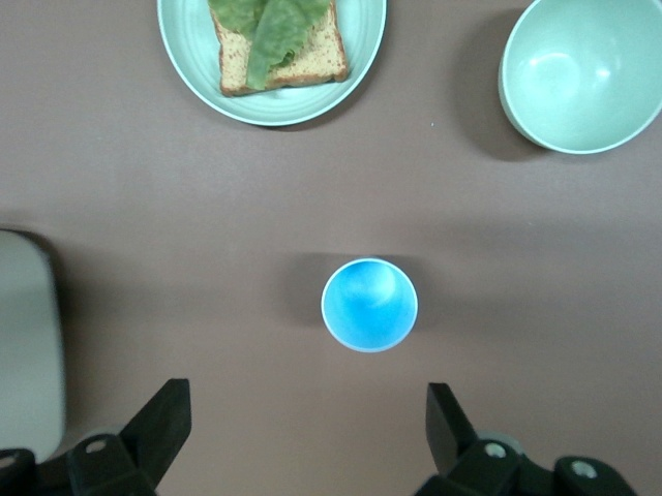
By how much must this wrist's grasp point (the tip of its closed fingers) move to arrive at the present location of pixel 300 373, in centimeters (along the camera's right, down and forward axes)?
(-2.5, 6.5, 25.7)

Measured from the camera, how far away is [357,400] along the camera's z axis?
424 mm

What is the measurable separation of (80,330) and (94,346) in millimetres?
23

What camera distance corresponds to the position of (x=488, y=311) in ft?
1.326

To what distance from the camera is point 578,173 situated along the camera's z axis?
38.1 centimetres

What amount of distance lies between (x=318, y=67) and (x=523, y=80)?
186 millimetres

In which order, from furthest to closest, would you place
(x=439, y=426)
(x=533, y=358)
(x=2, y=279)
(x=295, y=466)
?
1. (x=295, y=466)
2. (x=533, y=358)
3. (x=2, y=279)
4. (x=439, y=426)

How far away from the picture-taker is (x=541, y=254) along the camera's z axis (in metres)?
0.393

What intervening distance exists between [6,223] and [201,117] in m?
0.232

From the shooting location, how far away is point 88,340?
1.390 ft

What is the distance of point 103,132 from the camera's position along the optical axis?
0.390m

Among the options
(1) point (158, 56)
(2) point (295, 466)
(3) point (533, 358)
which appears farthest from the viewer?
(2) point (295, 466)

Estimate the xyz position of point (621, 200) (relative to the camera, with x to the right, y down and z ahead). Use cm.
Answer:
(27.7, -5.0, 38.3)

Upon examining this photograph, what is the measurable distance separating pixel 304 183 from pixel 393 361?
0.667 feet

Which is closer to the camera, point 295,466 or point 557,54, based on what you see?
point 557,54

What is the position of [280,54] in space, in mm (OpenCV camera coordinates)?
(-45, -167, 336)

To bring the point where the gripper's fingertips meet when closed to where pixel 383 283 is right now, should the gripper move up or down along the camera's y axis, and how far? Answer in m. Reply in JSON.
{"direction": "up", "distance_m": 0.031}

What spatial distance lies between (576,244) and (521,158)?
0.333ft

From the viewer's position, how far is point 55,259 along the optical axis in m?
0.411

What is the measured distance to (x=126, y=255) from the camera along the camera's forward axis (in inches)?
16.07

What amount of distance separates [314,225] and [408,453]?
0.265 meters

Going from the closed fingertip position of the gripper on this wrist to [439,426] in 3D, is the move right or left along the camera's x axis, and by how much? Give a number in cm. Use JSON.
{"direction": "right", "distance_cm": 4.5}

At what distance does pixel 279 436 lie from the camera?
433mm

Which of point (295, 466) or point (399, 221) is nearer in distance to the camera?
point (399, 221)

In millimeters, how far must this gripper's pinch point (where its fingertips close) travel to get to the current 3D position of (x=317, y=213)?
252

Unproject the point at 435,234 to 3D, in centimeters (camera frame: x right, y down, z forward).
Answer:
(10.0, -1.8, 39.4)

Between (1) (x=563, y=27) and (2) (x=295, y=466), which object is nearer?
(1) (x=563, y=27)
